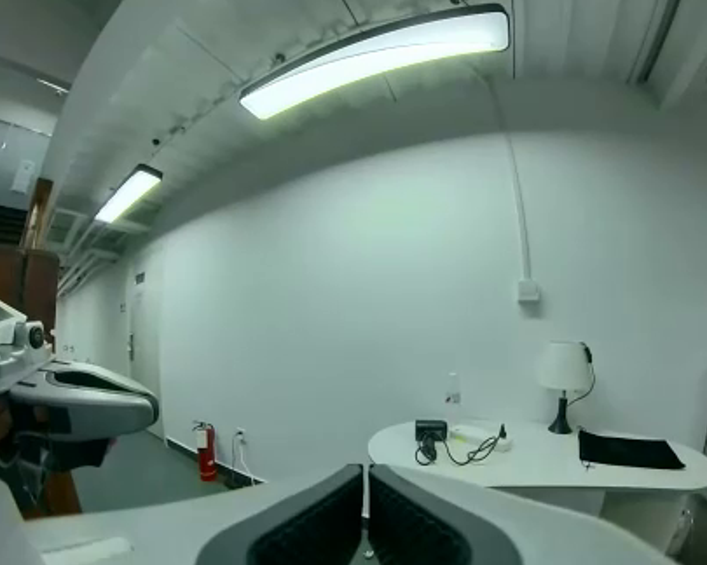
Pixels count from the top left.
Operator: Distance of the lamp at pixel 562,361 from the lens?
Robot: roughly 0.76 meters
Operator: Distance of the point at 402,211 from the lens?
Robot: roughly 1.37 meters
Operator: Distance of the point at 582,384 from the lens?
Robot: roughly 0.70 meters
